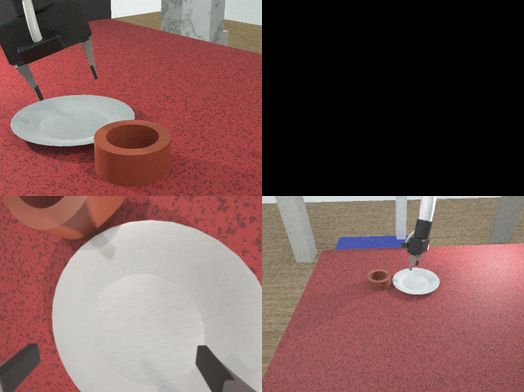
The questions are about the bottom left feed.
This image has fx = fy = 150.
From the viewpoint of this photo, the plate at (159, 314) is 149 mm away.
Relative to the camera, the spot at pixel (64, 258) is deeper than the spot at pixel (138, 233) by 49 mm.
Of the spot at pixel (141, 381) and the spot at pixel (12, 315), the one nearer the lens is the spot at pixel (141, 381).
